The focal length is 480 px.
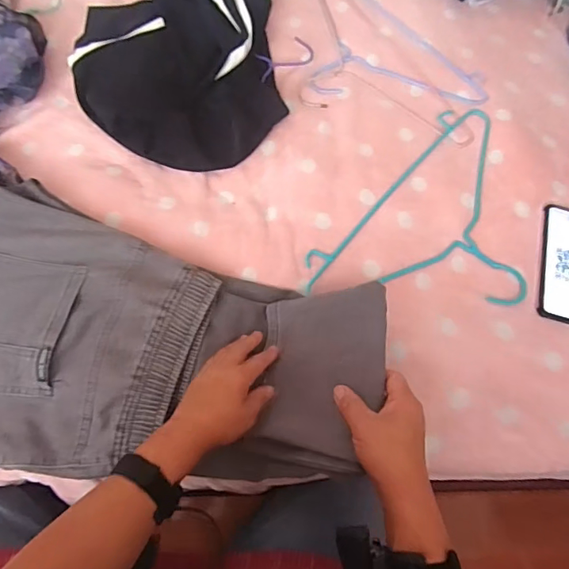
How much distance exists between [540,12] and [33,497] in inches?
43.76

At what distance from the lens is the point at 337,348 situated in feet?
1.745

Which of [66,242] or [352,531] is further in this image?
[66,242]

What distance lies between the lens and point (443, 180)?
0.714 m

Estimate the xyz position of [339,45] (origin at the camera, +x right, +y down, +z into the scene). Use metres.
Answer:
(0.088, -0.391, 0.798)

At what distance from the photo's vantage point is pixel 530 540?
1054 millimetres

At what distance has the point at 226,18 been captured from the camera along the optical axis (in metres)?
0.700

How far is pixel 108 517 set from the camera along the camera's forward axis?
0.375 meters

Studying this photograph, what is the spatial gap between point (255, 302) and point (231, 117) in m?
0.273

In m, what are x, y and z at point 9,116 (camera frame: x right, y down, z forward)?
(-0.404, -0.246, 0.677)

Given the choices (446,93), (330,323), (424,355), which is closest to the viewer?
(330,323)

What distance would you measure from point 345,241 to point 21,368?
422 millimetres

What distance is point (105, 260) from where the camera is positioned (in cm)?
57.0

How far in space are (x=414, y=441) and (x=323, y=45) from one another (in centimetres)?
63.0

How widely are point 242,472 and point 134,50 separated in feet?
1.985

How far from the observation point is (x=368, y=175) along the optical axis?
700mm

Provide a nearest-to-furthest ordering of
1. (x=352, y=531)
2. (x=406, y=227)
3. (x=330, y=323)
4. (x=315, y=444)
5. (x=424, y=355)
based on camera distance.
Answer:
(x=352, y=531)
(x=315, y=444)
(x=330, y=323)
(x=424, y=355)
(x=406, y=227)

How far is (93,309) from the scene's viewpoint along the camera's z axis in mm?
549

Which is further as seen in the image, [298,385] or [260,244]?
[260,244]

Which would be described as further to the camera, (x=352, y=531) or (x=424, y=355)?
(x=424, y=355)

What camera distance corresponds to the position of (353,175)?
0.696 meters

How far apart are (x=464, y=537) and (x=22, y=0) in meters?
1.316

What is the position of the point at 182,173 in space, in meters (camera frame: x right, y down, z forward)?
(-0.145, -0.156, 0.672)
